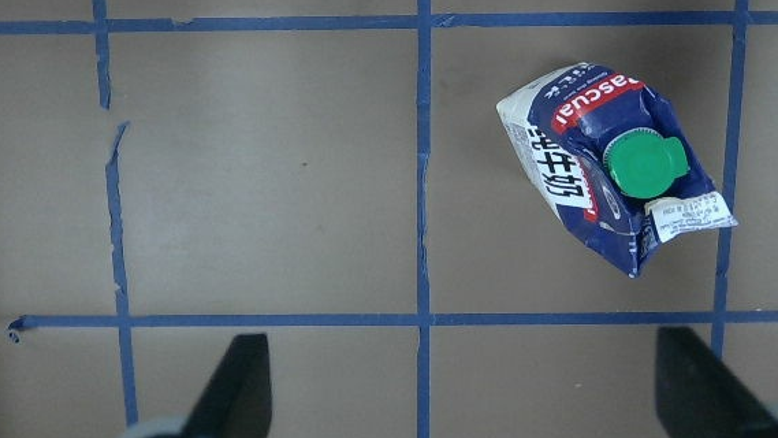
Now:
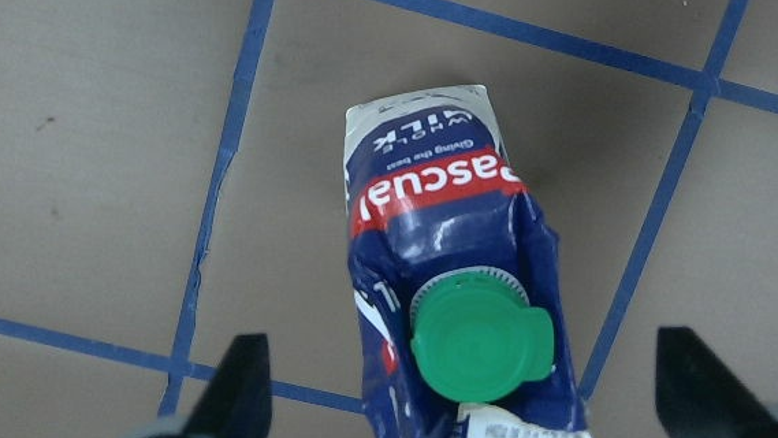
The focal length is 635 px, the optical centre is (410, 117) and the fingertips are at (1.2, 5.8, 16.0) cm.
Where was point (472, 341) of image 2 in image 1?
[642, 163]
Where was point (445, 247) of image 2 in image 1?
[611, 124]
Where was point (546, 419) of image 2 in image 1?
[693, 193]
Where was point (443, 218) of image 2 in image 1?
[606, 110]
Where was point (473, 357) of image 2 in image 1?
[645, 171]
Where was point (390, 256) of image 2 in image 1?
[585, 136]
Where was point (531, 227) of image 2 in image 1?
[654, 102]
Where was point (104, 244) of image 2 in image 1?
[356, 242]
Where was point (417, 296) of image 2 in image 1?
[606, 151]
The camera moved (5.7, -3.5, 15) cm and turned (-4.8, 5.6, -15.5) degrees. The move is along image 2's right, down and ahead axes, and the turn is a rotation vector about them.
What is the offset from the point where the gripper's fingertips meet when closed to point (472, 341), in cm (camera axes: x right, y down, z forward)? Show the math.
In image 1: (642, 163)
Lens distortion: small
With the camera's turn undone = (642, 163) rotated by (4.8, -5.6, 15.5) degrees = (561, 160)
Parallax in y = 160 - 341 = -181 px
Pixels from centre = 160 - 117 = 43 px
Depth = (focal length * move down - pixels from centre * move ahead) / parallax = (635 * (-3.5) - 43 * 15) / (-181) = (-2222.5 - 645) / (-181) = -2867.5 / (-181) = 15.8 cm
Right of the camera = (x - centre x) * depth / focal length = (472 - 410) * 15.8 / 635 = 1.5 cm
Down from the camera = (y - centre y) * depth / focal length = (341 - 117) * 15.8 / 635 = 5.6 cm
From the fingertips = (right, down, depth) - fingertips = (1.5, 5.6, 15.8) - (1.2, 5.8, 16.0) = (0.3, -0.2, -0.2) cm
Would the fingertips close on that exact spot? yes
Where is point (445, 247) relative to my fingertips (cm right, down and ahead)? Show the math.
In image 1: (611, 124)
Lens distortion: small
With the camera's turn undone = (611, 124) rotated by (4.8, -5.6, 15.5) degrees = (543, 116)
Parallax in y = 116 - 247 = -131 px
Pixels from centre = 116 - 117 = -1 px
Depth = (focal length * move down - pixels from centre * move ahead) / parallax = (635 * (-3.5) - (-1) * 15) / (-131) = (-2222.5 - (-15)) / (-131) = -2207.5 / (-131) = 16.9 cm
Right of the camera = (x - centre x) * depth / focal length = (445 - 410) * 16.9 / 635 = 0.9 cm
Down from the camera = (y - centre y) * depth / focal length = (247 - 117) * 16.9 / 635 = 3.5 cm
From the fingertips = (right, down, depth) - fingertips = (0.9, 3.5, 16.9) - (1.2, 5.8, 16.0) = (-0.3, -2.3, 0.9) cm
Would the fingertips close on that exact spot? no
